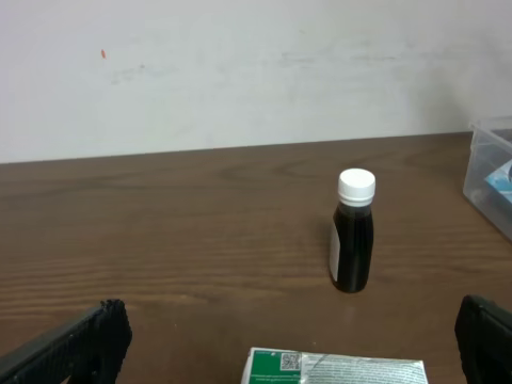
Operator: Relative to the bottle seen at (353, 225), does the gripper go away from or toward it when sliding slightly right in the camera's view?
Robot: toward
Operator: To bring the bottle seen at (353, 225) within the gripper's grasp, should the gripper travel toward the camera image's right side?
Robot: yes
